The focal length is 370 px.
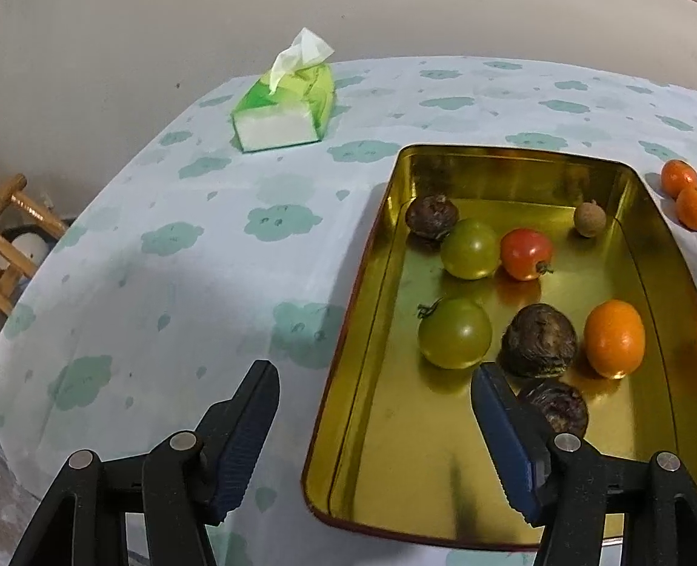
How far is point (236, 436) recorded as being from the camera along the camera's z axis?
0.267ft

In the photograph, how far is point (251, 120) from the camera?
36.3 centimetres

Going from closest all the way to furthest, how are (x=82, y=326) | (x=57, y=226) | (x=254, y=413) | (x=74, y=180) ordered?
(x=254, y=413) < (x=82, y=326) < (x=57, y=226) < (x=74, y=180)

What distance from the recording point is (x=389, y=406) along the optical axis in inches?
6.97

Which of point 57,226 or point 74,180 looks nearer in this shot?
point 57,226

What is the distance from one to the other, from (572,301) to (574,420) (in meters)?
0.09

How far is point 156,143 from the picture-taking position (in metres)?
0.48

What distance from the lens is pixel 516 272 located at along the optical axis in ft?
0.67

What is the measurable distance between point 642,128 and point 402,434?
46.2 cm

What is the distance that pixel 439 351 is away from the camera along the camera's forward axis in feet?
0.55

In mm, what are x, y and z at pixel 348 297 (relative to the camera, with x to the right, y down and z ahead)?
(0, 9, 230)

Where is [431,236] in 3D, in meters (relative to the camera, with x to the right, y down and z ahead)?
(0.055, -0.031, 0.241)

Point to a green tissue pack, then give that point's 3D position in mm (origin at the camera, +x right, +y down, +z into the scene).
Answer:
(287, 114), at (-65, -173, 356)

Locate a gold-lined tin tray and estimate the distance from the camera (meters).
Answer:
(372, 442), 0.167 meters

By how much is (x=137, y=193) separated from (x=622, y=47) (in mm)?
1004

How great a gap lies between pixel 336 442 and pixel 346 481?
25 mm

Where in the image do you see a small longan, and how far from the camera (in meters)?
[590, 219], 0.214 meters

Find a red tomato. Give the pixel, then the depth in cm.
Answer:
[525,254], 19.8 cm

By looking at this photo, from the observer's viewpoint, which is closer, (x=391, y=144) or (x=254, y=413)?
(x=254, y=413)

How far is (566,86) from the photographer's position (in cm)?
42.5

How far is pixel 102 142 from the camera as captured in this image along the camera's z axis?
1077 mm
